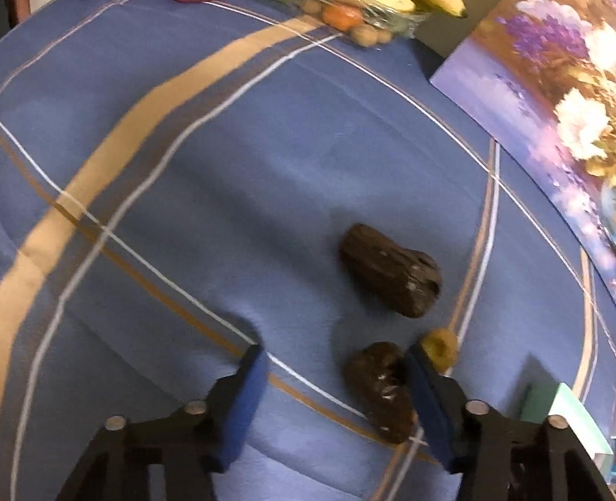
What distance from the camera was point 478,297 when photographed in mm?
169

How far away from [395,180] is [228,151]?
103 millimetres

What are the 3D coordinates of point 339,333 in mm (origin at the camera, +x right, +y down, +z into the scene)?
(15, 40, 137)

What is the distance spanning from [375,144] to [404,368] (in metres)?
0.139

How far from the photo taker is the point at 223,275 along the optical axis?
13.0 centimetres

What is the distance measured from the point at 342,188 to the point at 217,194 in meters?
0.069

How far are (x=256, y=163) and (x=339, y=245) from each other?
6.3cm

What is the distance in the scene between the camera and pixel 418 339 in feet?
0.485

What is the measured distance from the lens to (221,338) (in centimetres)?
12.1

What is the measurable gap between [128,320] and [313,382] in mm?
91

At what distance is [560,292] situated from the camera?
20.5 cm

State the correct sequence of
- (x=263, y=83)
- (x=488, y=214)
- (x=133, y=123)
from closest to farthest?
(x=133, y=123) → (x=263, y=83) → (x=488, y=214)

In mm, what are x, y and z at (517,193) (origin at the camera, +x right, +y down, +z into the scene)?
(201, -61, 226)

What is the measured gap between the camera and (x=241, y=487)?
3.91 inches

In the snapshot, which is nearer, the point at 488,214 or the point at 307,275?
the point at 307,275

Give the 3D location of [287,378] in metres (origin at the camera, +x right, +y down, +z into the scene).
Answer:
(-0.010, 0.058, 0.124)

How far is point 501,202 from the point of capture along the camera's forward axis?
0.686ft

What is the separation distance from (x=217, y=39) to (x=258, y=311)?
209 mm

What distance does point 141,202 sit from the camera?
128mm

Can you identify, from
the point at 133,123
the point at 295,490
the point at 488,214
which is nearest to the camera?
the point at 295,490

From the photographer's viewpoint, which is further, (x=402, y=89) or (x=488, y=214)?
(x=402, y=89)

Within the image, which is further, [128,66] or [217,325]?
[128,66]

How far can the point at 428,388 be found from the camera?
0.278ft
